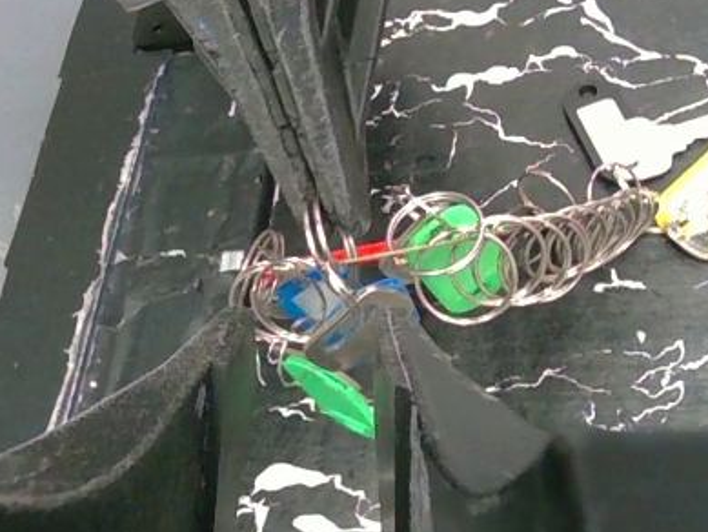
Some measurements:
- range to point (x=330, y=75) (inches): 6.2
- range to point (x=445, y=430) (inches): 3.3
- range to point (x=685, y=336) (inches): 9.8
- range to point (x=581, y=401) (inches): 9.9
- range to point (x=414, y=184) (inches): 12.0
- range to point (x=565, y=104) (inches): 11.7
